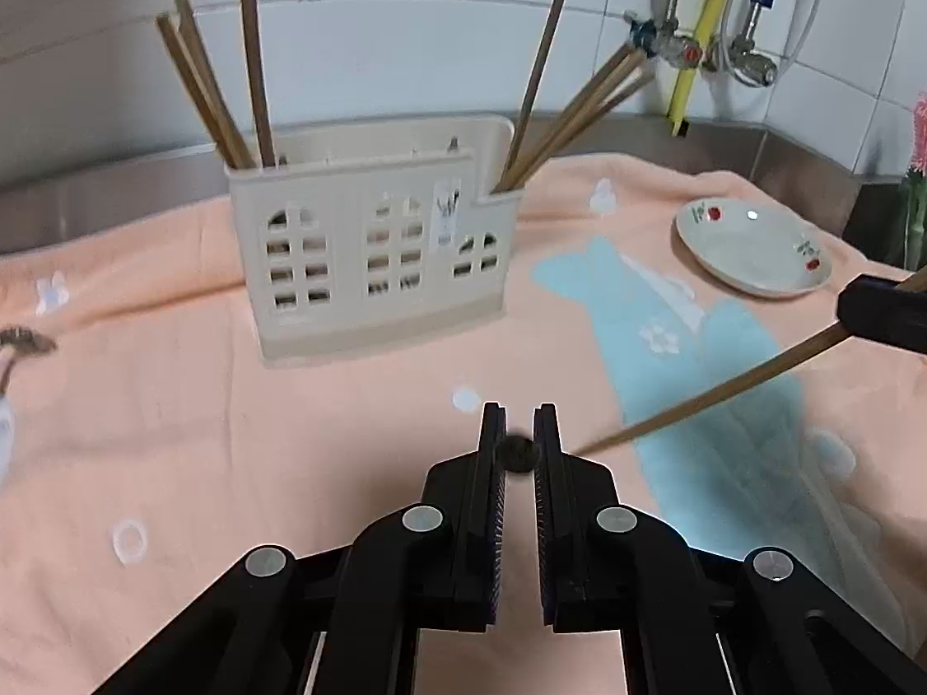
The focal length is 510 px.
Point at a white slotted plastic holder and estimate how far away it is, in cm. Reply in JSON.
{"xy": [375, 240], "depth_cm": 30.0}
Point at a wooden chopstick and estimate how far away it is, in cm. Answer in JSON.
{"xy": [266, 154], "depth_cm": 23.9}
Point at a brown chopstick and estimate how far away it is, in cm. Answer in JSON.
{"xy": [517, 143], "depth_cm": 34.6}
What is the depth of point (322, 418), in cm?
29.2
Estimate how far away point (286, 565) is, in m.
0.063
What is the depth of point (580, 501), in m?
0.087
